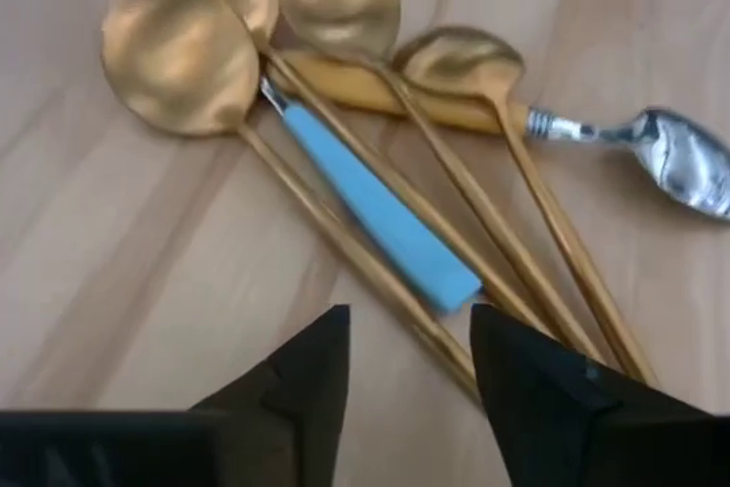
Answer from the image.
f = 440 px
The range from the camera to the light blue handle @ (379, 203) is 13.7 centimeters.
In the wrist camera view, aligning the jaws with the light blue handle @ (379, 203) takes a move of 0.8 centimeters to the left and 2.0 centimeters up.
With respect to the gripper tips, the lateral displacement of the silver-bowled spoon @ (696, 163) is 10.4 centimeters to the right.
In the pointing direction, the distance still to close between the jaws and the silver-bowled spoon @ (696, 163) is 5.7 centimeters.
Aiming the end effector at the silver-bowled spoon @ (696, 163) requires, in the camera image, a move up.
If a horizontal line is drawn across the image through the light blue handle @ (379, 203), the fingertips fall below it.
